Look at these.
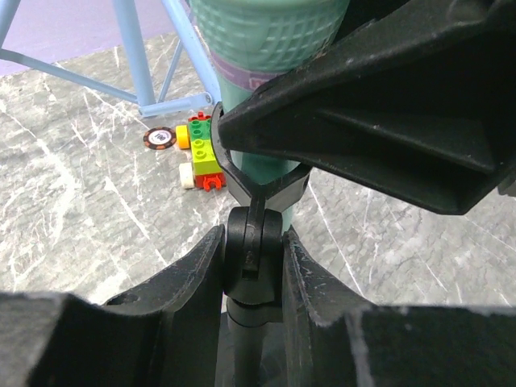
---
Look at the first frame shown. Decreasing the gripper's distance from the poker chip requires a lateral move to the left.
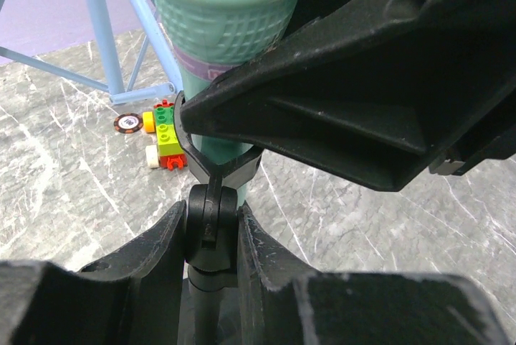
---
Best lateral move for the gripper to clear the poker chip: right.
